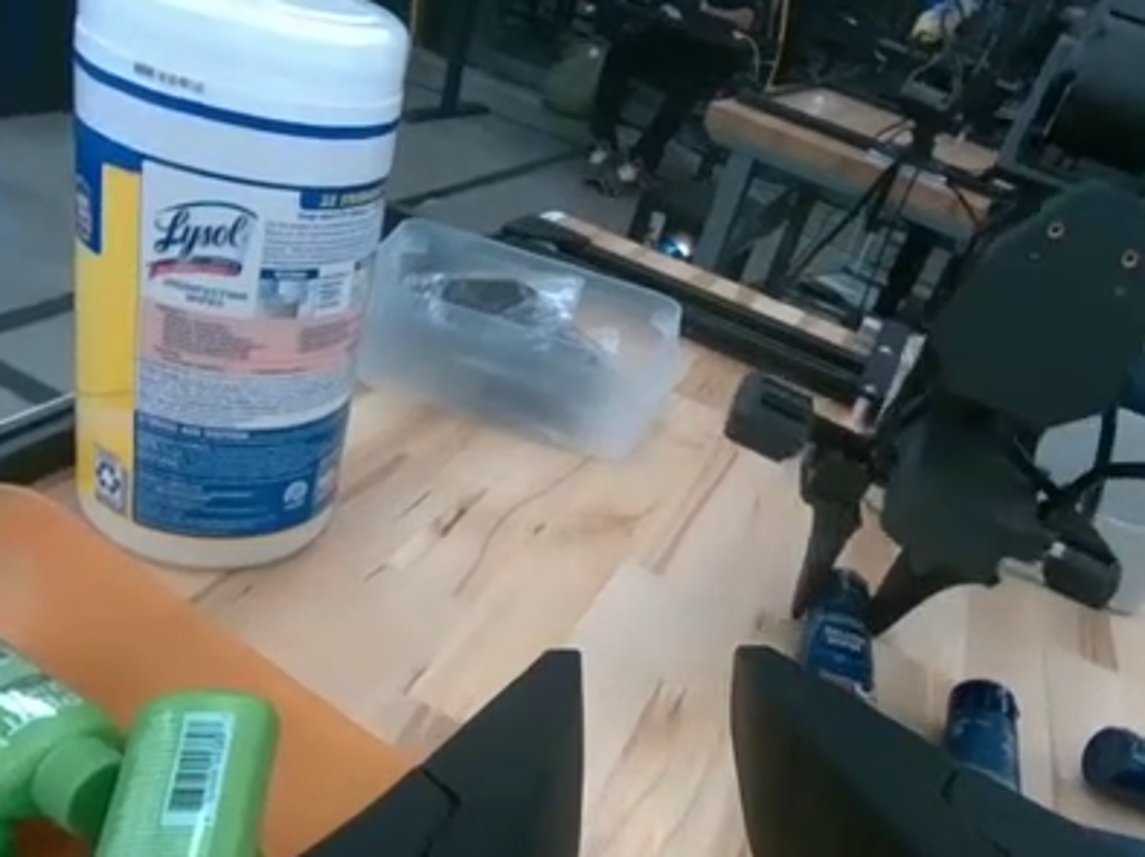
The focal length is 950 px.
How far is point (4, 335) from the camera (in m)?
2.158
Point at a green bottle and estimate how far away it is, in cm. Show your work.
Pixel: (204, 739)
Endpoints: (119, 782), (263, 799)
Span in pixels = sqrt((263 - 119)**2 + (799 - 782)**2) = 145 px
Actual span ~ 3.5 cm
Depth = focal length * actual span / span in pixels = 950 * 3.5 / 145 = 22.9 cm
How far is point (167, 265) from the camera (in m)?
0.309
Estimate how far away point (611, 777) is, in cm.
35.4
